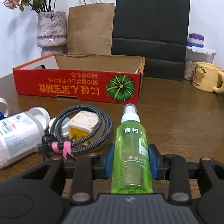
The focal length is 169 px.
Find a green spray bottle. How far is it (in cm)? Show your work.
Location: (132, 148)
Opposite edges: (114, 148), (148, 148)
Size in the image = 148 - 114 = 34 px
Actual size: about 2.6 cm
Distance = focal length * actual size / size in the image = 169 * 2.6 / 34 = 12.9 cm
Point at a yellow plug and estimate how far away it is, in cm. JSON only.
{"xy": [83, 125], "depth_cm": 22.1}
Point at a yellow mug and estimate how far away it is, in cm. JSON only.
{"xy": [208, 77], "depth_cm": 47.3}
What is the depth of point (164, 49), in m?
0.54
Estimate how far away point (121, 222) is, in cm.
4.3
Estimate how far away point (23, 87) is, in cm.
36.8
